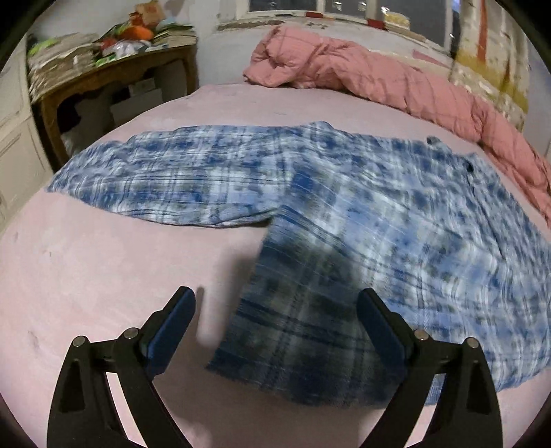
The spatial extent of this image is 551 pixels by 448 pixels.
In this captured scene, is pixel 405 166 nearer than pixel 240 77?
Yes

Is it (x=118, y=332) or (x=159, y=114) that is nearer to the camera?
(x=118, y=332)

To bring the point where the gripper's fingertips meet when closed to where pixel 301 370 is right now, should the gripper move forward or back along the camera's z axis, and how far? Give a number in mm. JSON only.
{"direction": "back", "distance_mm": 45}

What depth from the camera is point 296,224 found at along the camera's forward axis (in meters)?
0.122

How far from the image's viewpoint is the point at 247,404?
0.083 meters

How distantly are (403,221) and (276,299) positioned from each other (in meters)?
0.112

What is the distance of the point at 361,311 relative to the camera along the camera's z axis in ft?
0.316

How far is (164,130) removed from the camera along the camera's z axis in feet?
1.044

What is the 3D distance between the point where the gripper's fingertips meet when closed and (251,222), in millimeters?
58

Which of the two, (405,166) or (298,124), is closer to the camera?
(405,166)

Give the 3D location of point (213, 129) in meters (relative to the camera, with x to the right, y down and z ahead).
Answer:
(-0.089, -0.149, 0.279)

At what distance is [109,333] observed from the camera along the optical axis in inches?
3.82

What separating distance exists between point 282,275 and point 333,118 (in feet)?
1.253

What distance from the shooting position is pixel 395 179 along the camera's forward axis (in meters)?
0.224

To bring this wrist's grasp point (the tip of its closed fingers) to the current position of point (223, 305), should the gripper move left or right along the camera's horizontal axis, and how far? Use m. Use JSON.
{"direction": "left", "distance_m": 0.031}

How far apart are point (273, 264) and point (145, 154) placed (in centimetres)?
25.5

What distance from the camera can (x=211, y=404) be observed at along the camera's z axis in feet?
0.264

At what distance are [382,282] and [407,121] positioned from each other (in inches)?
22.66

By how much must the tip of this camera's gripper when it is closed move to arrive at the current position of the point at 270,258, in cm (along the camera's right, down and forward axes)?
(-0.2, -2.0, -2.0)

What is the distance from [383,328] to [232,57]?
1.276 metres

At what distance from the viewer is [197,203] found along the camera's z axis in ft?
0.567

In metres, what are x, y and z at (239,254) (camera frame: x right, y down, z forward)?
(-0.025, 0.017, 0.148)

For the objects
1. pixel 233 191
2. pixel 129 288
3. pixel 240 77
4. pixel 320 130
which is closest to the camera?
pixel 129 288

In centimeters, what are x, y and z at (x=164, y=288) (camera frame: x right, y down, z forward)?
(-7.4, 3.9, 12.6)

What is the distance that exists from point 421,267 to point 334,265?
75mm

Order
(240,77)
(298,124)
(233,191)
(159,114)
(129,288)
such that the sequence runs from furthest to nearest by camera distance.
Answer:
(240,77) → (159,114) → (298,124) → (233,191) → (129,288)

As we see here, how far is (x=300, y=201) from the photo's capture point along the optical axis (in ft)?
0.423
